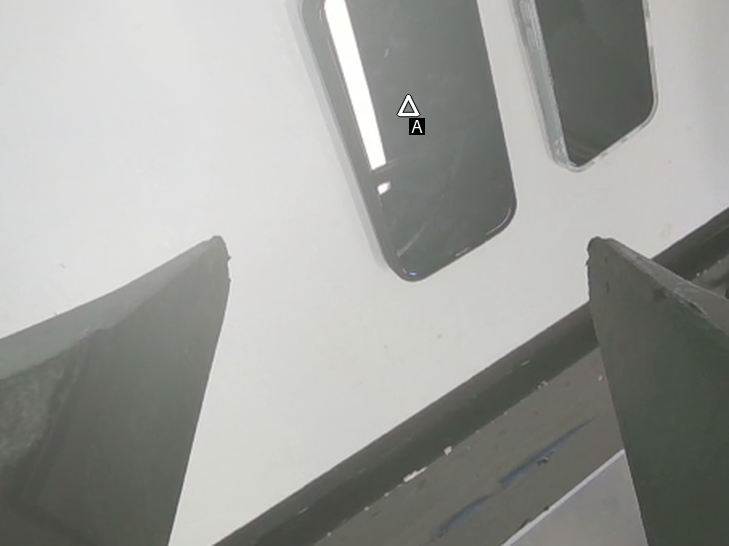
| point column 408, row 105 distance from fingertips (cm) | 14 |
